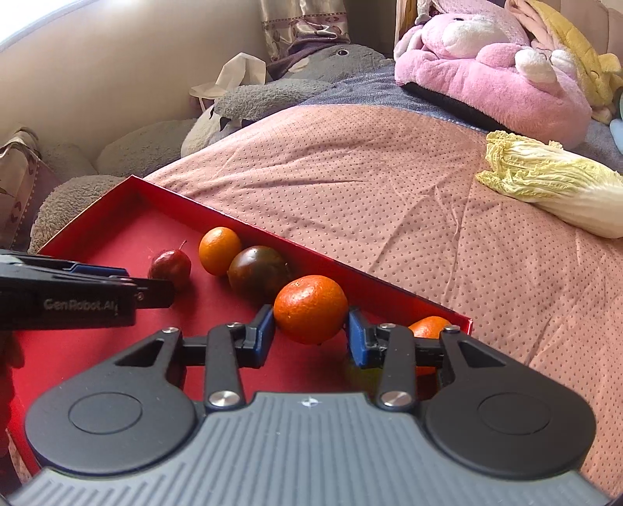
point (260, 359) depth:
9.7 cm
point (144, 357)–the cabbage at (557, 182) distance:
34.8 cm
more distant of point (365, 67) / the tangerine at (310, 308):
point (365, 67)
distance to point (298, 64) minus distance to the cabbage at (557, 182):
82.3 cm
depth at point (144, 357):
7.2 cm
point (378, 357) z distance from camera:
9.3 cm
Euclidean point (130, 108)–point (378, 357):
121.0 cm
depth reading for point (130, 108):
88.2 cm
